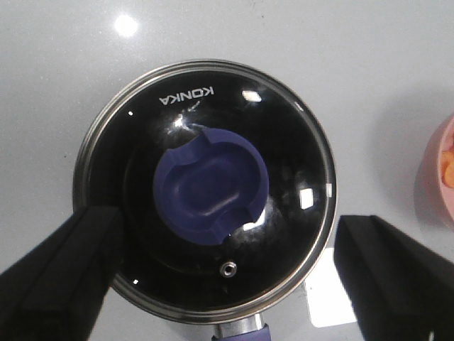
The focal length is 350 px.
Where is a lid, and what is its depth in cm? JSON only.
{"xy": [284, 141], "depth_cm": 23.5}
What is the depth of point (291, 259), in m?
0.228
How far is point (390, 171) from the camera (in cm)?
33.4
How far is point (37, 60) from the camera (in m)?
0.323
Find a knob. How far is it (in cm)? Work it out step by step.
Pixel: (211, 185)
Edges: (159, 216), (261, 157)
Size in pixels = sqrt((261 - 159)^2 + (216 - 157)^2) = 118 px
True size ≈ 6.2 cm
Distance = focal length * true size / size in pixels = 350 * 6.2 / 118 = 18.4 cm
